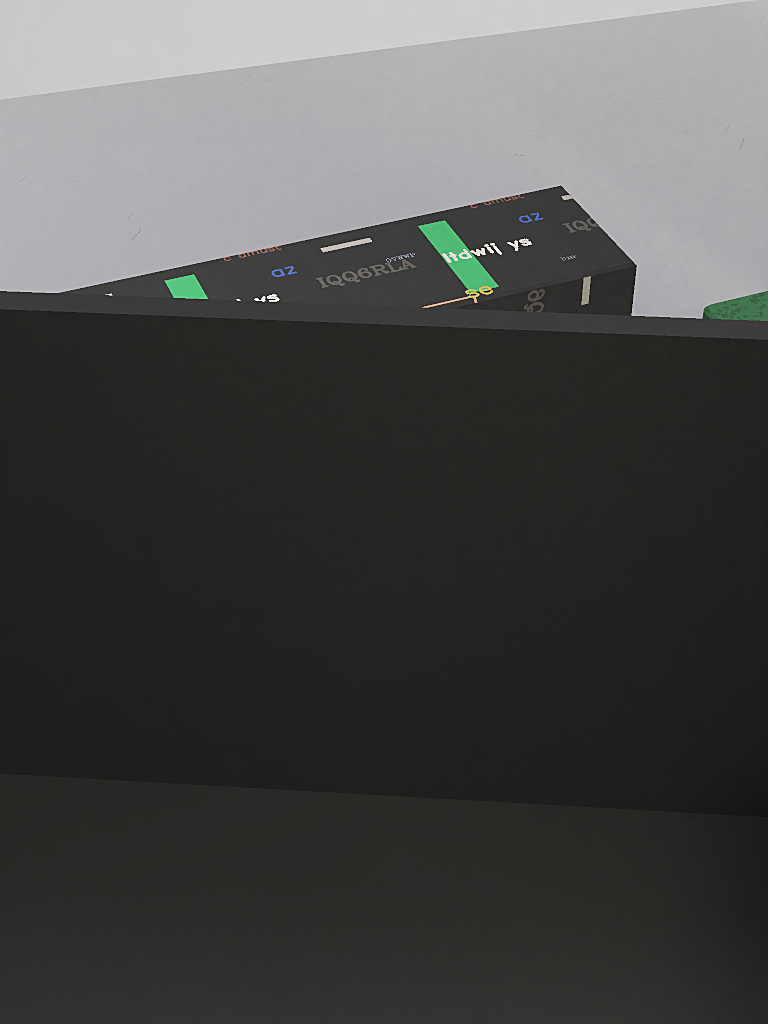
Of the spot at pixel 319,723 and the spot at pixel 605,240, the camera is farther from the spot at pixel 605,240.
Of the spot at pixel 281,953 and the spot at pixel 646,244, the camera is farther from the spot at pixel 646,244.
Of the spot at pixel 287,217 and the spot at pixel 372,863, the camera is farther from the spot at pixel 287,217.
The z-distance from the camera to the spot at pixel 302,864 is 33.6 cm.
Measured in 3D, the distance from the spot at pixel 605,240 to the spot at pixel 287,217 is 11.9 cm.
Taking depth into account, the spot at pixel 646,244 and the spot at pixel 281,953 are 27.4 cm apart.
